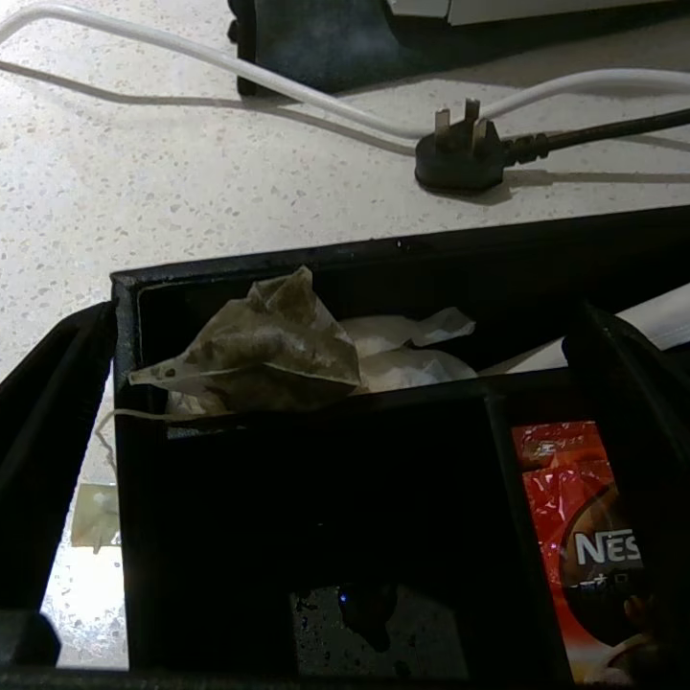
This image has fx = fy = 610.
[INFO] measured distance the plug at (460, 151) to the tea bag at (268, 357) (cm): 18.4
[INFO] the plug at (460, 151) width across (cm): 3.8
